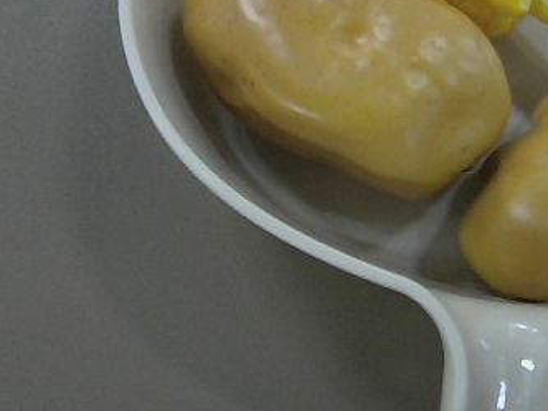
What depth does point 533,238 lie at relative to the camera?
19.2 centimetres

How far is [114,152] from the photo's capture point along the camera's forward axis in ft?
0.80

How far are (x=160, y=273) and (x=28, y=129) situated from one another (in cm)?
6.2

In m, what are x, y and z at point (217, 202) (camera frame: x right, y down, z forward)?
(-0.017, -0.001, 0.238)

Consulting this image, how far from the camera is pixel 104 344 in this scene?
23.3 centimetres

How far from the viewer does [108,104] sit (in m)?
0.25

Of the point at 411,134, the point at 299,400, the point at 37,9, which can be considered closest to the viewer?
the point at 411,134

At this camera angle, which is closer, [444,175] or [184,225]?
[444,175]

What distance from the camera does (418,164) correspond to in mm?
192

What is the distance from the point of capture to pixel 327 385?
8.80 inches

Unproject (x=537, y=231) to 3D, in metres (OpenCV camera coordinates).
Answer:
(0.067, 0.007, 0.191)

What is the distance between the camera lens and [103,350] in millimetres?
233

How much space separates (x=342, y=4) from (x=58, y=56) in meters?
0.10

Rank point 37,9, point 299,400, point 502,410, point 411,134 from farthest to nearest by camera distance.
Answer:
point 37,9 → point 299,400 → point 411,134 → point 502,410

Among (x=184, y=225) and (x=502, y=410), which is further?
(x=184, y=225)

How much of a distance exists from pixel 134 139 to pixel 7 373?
77 millimetres

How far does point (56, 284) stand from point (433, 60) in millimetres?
130

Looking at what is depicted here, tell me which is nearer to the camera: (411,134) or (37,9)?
(411,134)

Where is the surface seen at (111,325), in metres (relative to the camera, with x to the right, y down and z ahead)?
(-0.047, 0.035, 0.234)

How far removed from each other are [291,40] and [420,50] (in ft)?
0.11

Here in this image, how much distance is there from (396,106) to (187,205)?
8.0 cm

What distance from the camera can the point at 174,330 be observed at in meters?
0.23

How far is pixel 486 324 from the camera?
0.531 ft
